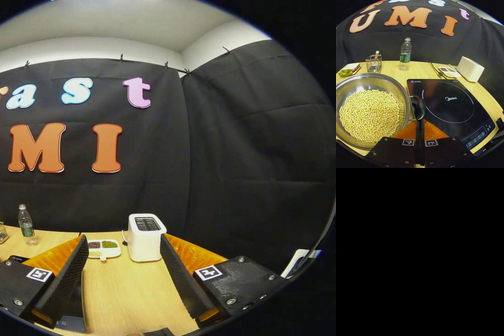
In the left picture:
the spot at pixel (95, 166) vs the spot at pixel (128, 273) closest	The spot at pixel (128, 273)
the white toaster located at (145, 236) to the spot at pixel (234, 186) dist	590 mm
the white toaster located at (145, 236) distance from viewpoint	447 mm
